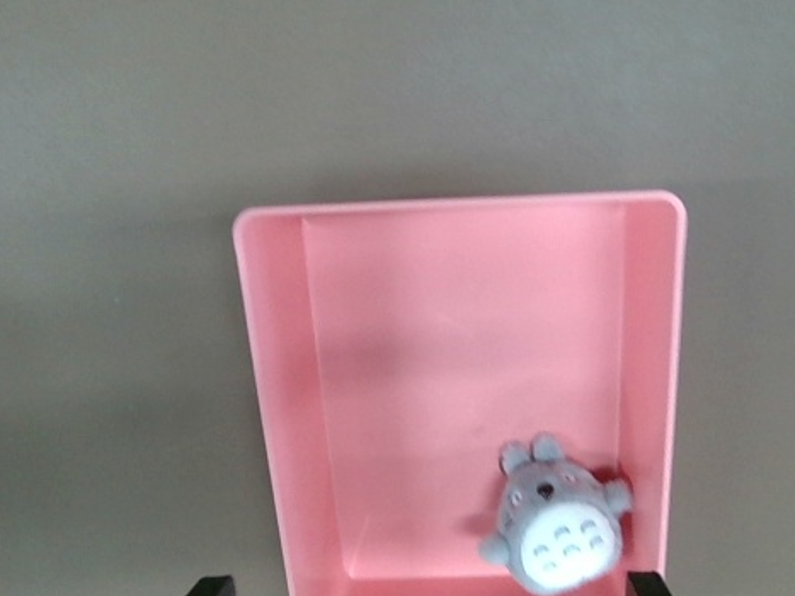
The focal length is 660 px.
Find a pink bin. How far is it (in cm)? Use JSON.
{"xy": [428, 332], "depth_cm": 46.9}
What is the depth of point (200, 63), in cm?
41.2
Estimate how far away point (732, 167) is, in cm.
43.2
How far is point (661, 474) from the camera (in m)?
0.40
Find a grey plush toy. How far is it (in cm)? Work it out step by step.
Pixel: (557, 538)
Edges: (540, 594), (570, 463)
Apparent span = √((570 - 540)² + (594 - 463)²) = 134 px
Real span ≈ 9.2 cm
Depth = focal length · real span / apparent span = 660 · 9.2 / 134 = 45.3 cm
